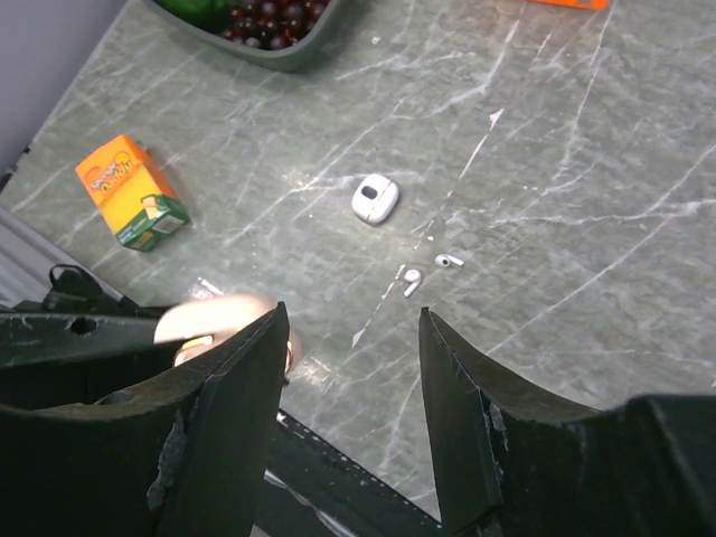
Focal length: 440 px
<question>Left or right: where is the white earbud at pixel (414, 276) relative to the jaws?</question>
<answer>right</answer>
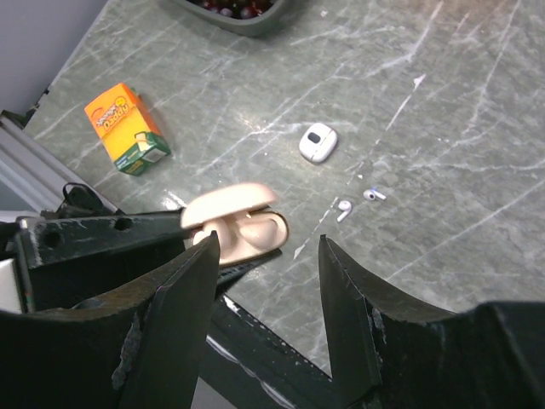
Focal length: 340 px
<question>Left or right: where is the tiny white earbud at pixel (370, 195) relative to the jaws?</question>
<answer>right</answer>
